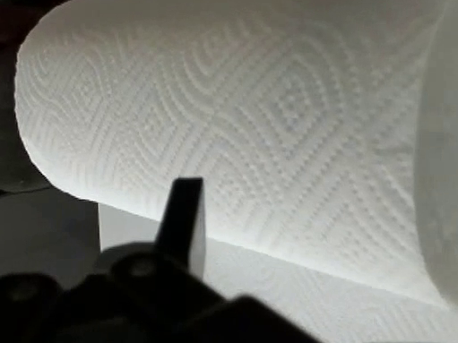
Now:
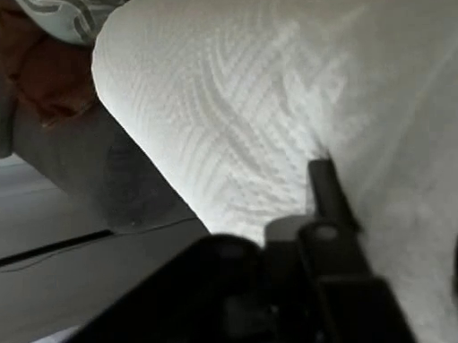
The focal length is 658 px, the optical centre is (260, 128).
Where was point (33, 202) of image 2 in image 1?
out of view
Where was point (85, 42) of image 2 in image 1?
out of view
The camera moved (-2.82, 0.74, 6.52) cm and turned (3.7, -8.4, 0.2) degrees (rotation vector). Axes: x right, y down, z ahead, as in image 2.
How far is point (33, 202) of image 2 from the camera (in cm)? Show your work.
Match in image 1: out of view, so can't triangulate
Depth ≈ 188.0 cm
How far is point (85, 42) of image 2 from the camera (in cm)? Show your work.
Match in image 1: out of view, so can't triangulate
Depth ≈ 123.3 cm
